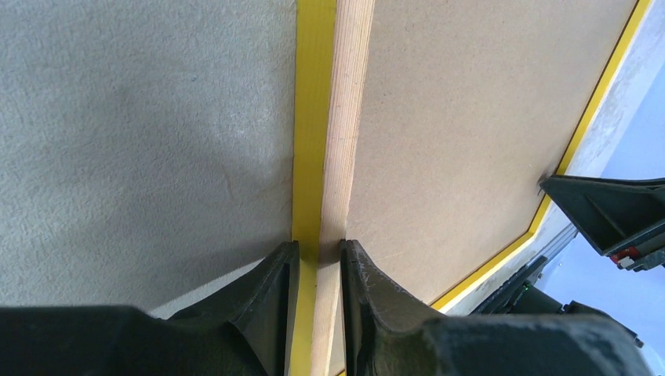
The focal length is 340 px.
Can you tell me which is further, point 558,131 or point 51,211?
point 558,131

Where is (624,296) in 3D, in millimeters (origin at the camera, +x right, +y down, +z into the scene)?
(591, 216, 686)

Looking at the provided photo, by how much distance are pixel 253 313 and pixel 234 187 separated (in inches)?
2.38

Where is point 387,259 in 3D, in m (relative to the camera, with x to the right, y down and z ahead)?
(0.030, 0.042, 0.206)

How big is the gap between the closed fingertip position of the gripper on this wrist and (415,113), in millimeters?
77

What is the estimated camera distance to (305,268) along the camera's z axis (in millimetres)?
154

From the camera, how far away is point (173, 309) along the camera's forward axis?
0.129m

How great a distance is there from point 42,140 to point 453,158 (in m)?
0.186

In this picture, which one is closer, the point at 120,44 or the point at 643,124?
the point at 120,44

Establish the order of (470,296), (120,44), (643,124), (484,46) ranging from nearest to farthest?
1. (120,44)
2. (484,46)
3. (470,296)
4. (643,124)

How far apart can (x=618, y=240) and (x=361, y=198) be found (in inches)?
10.37

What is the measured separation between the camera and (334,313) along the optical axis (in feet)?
0.578

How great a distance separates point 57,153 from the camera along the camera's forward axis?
83mm

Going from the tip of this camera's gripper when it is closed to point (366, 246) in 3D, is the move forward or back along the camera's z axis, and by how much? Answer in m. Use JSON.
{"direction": "forward", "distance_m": 0.036}

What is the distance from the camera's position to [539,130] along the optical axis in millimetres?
270

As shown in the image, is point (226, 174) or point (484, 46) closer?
point (226, 174)

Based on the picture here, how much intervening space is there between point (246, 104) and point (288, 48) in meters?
0.023

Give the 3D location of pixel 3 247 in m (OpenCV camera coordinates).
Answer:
(-0.085, 0.014, 0.085)

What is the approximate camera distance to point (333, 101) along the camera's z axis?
11.3 centimetres

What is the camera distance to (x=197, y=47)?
92 millimetres

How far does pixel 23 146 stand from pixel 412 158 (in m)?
0.149

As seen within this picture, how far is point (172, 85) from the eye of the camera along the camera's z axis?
0.092 meters

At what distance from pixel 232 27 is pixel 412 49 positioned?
0.252 feet

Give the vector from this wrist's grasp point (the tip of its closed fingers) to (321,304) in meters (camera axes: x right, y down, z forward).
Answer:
(0.000, 0.031, 0.017)

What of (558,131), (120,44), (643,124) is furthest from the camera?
(643,124)

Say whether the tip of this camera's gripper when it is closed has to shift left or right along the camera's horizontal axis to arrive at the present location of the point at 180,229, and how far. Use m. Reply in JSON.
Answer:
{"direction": "left", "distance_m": 0.046}

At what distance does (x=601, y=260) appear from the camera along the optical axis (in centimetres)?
70.0
